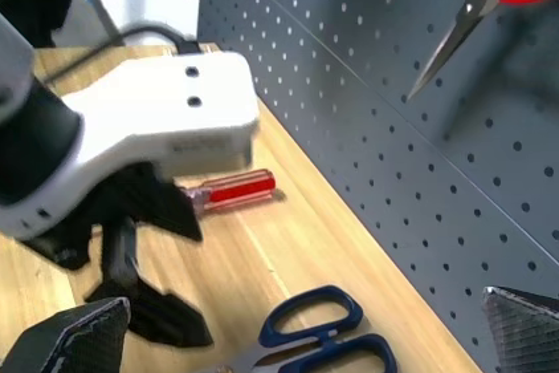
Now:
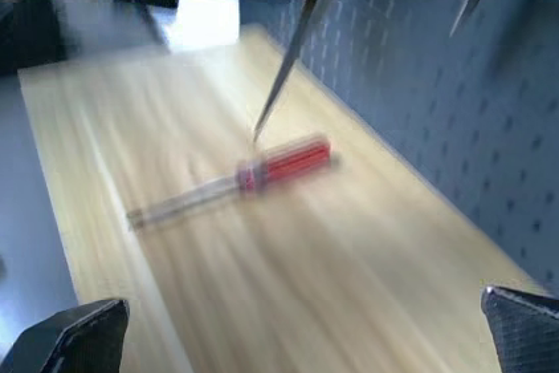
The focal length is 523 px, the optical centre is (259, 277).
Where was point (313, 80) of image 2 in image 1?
[263, 110]
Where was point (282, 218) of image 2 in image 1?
[219, 251]
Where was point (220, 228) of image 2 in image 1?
[152, 255]
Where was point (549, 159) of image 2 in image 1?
[487, 231]
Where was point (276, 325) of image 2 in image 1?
[201, 368]
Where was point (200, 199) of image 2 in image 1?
hidden
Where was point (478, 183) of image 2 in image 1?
[416, 241]
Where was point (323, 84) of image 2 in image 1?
[272, 115]
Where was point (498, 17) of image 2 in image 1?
[455, 87]
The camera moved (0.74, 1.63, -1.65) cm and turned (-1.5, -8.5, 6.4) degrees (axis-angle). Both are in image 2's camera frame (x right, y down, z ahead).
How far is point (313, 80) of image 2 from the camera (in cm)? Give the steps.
Match in image 1: (263, 110)
Lens distortion: small
With the camera's turn undone = (263, 110) rotated by (1.5, 8.5, -6.4) degrees = (322, 89)
Shift in x = 322 − 313 = 9 px, too small to triangulate
Estimated depth ≈ 55.8 cm
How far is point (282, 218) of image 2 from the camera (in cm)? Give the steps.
Match in image 1: (219, 251)
Lens distortion: small
With the camera's turn undone = (219, 251) rotated by (1.5, 8.5, -6.4) degrees = (293, 238)
Shift in y = 238 − 218 = 20 px
Pixels from centre = 238 − 277 = -39 px
Depth = (focal length × move down − pixels from centre × move ahead) ÷ shift = (523 × 1.63 − (-39) × (-1.65)) ÷ 20 = (852.49 − 64.35) ÷ 20 = 788.14 ÷ 20 = 39.4 cm
